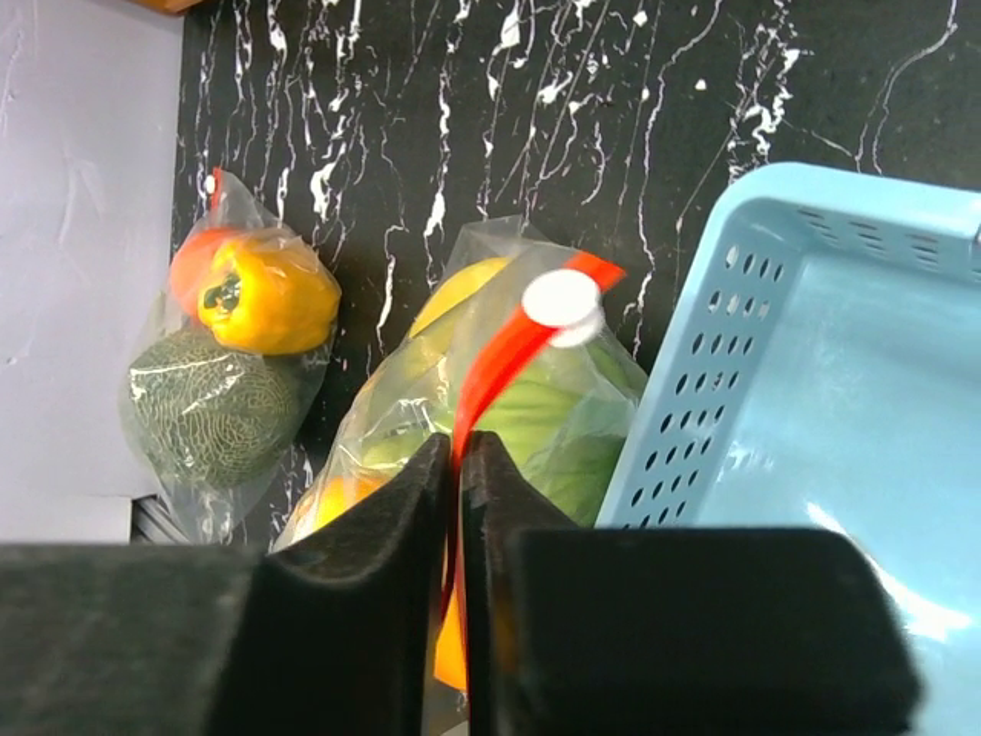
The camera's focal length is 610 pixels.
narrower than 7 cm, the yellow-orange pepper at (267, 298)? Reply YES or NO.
NO.

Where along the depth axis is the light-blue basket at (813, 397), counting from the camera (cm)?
24.0 cm.

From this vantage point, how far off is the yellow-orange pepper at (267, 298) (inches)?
14.9 in.

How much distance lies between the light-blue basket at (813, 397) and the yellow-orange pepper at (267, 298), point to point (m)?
0.309 m.

